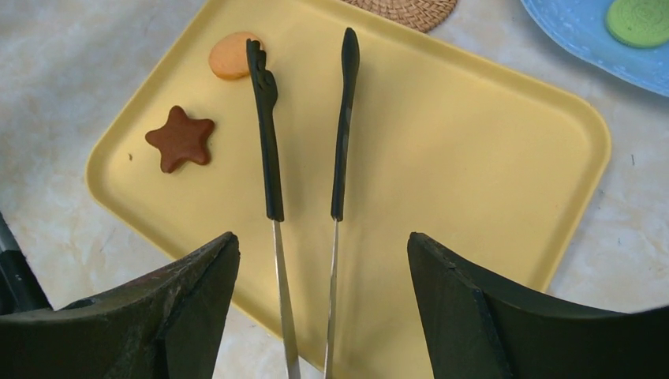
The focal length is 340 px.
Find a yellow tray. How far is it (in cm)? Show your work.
Pixel: (480, 151)
Opposite edges: (144, 84), (548, 282)
Apparent span = √((548 − 144)² + (282 − 84)²) = 450 px
True span ≈ 31.0 cm
Distance = focal length × true span ÷ apparent span = 340 × 31.0 ÷ 450 = 23.4 cm
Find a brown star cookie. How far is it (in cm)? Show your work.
Pixel: (180, 137)
Opposite edges: (151, 144), (213, 130)
Apparent span = √((213 − 151)² + (144 − 130)²) = 64 px
True span ≈ 4.4 cm
Distance = focal length × true span ÷ apparent span = 340 × 4.4 ÷ 64 = 23.4 cm
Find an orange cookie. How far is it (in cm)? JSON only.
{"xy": [229, 63], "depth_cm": 26.0}
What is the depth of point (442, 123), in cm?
23.1
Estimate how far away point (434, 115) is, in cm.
23.4
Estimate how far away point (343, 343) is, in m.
0.204
